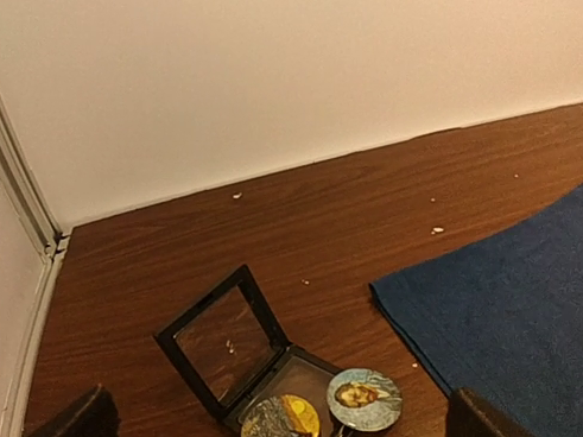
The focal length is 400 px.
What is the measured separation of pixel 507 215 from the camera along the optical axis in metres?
0.338

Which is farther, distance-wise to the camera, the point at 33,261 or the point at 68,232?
the point at 68,232

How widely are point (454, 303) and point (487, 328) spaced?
0.032 metres

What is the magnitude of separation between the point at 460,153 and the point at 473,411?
41.3 centimetres

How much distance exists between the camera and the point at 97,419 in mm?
82

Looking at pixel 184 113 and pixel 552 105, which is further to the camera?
pixel 552 105

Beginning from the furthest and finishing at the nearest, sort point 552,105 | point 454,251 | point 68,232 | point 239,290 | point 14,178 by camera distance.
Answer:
1. point 552,105
2. point 68,232
3. point 14,178
4. point 454,251
5. point 239,290

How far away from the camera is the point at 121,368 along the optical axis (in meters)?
0.259

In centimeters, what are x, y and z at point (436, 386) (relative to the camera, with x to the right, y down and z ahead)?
(8.9, 10.2, 21.9)

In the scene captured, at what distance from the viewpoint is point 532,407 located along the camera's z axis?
0.189 metres

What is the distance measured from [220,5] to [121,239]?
0.273 m

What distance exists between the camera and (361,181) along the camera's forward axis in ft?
1.389

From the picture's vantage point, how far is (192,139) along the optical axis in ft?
1.487

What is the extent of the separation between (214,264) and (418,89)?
0.347 meters

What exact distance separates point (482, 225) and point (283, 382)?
226 mm

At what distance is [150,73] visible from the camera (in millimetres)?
402

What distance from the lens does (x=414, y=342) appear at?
246mm

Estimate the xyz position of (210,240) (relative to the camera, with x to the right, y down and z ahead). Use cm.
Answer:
(-7.6, 2.1, 37.3)

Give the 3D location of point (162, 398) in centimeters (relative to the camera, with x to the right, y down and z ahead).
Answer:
(-8.5, 12.0, 23.7)

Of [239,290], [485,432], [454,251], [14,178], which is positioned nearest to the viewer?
[485,432]

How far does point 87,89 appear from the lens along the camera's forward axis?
15.40 inches

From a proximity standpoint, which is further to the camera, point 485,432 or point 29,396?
point 29,396

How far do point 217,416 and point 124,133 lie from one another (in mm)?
340
